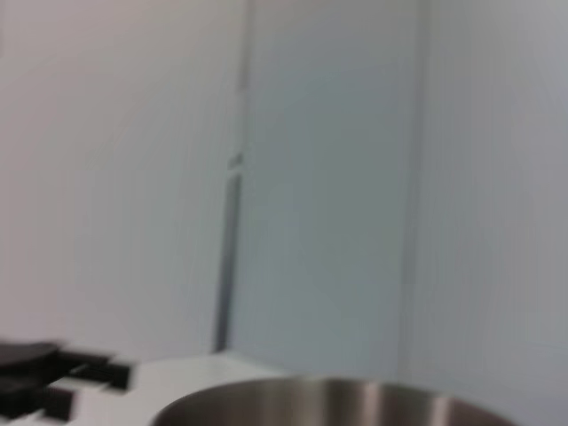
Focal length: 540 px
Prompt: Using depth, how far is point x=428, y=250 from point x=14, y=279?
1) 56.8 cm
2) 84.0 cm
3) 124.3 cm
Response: 1) 56.8 cm

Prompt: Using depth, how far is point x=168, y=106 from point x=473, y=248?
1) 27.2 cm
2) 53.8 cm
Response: 2) 53.8 cm

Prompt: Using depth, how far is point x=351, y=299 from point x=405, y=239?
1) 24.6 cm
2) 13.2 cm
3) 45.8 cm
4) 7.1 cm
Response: 2) 13.2 cm

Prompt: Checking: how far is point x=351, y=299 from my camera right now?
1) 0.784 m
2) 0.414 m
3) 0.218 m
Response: 1) 0.784 m

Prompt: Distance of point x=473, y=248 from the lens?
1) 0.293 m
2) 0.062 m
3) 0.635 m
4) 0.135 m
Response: 3) 0.635 m

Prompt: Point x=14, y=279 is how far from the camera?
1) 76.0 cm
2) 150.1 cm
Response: 1) 76.0 cm

